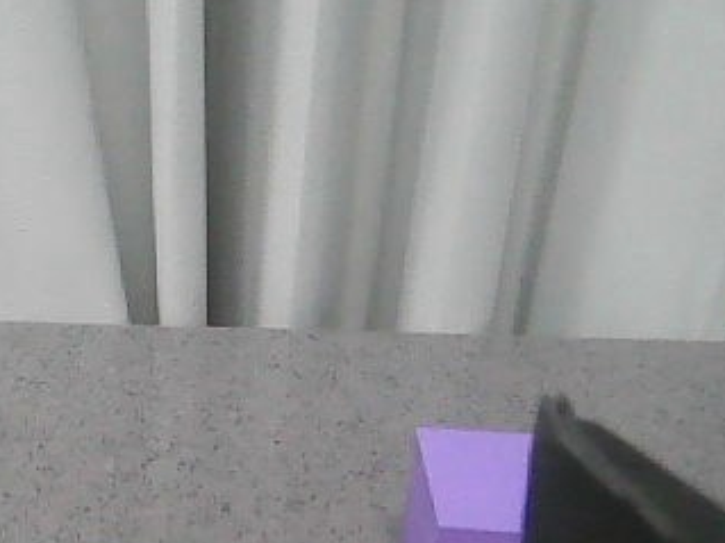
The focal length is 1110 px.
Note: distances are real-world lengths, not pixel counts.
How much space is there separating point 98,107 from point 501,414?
0.883 ft

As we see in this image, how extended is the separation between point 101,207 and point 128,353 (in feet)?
0.27

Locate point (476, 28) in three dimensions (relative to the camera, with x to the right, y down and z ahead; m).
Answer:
(0.058, -0.126, 0.586)

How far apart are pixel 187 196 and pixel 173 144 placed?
0.03 meters

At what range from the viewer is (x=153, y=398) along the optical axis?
555mm

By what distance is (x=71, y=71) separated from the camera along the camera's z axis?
0.57m

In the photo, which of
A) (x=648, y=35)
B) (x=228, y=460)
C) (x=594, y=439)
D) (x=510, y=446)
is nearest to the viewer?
(x=594, y=439)

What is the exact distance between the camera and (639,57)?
0.61 meters

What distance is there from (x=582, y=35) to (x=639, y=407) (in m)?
0.20

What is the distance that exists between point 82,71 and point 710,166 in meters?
0.34

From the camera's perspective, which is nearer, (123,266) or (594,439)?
(594,439)

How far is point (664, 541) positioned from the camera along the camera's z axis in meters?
0.09

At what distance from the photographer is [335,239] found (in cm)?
65.3

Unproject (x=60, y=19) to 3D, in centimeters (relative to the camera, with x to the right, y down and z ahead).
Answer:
(-15.4, -12.9, 55.3)

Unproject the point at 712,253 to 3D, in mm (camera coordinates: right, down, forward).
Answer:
(192, -11, 648)

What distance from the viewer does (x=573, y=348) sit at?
650mm

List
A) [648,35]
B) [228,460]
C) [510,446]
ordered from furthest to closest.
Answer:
[648,35] > [228,460] > [510,446]

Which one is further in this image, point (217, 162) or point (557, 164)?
point (557, 164)

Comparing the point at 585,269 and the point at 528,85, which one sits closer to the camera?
the point at 528,85

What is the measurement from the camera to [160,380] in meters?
0.57

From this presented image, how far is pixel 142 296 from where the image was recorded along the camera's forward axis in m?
0.64

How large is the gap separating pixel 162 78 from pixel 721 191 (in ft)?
1.01

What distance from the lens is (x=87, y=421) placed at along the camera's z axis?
531 millimetres
